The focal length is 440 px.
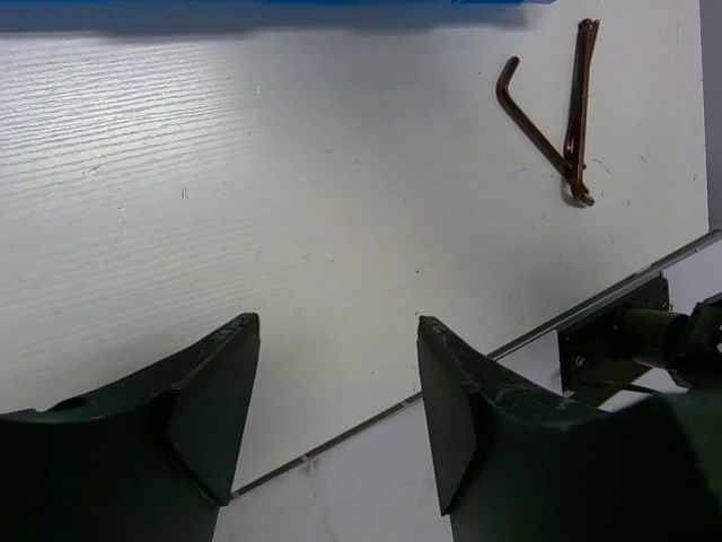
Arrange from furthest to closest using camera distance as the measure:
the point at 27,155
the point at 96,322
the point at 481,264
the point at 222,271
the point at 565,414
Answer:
the point at 481,264, the point at 222,271, the point at 96,322, the point at 27,155, the point at 565,414

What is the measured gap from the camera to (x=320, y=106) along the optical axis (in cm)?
30.8

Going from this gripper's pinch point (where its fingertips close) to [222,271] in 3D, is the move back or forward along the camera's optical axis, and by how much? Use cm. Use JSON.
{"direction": "forward", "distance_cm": 13.7}

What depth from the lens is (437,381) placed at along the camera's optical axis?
0.114 meters

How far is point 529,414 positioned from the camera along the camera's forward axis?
0.067m

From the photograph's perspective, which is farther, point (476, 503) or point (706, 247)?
point (706, 247)

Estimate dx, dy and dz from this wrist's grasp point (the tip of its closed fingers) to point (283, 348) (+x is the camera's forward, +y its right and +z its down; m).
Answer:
(0.163, -0.043, 0.035)

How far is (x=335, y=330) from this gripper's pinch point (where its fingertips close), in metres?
0.184

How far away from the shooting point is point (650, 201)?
52.0cm

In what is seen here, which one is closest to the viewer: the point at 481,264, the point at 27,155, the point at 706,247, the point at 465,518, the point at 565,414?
the point at 565,414

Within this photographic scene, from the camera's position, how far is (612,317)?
0.489m

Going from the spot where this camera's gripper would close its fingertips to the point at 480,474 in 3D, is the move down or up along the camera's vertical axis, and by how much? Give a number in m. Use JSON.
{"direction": "down", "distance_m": 0.018}

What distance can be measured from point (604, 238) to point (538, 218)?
11.2 centimetres

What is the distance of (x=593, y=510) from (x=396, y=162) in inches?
12.50

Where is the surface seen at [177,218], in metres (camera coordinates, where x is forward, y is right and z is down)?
(0.270, -0.107, -0.035)

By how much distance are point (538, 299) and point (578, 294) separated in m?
0.064

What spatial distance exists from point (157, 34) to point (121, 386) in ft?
0.800

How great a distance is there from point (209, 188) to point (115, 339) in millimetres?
107

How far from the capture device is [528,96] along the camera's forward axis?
1.331 feet

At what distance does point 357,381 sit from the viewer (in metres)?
0.346

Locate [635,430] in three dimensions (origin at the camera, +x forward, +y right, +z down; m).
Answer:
(0.039, 0.025, 0.014)

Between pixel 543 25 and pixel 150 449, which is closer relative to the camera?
pixel 150 449

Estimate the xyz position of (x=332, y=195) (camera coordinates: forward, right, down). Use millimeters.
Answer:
(319, -15, -57)

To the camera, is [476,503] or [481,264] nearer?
[476,503]

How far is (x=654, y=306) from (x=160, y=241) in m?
0.553

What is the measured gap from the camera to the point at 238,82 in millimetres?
280

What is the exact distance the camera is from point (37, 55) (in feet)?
0.751
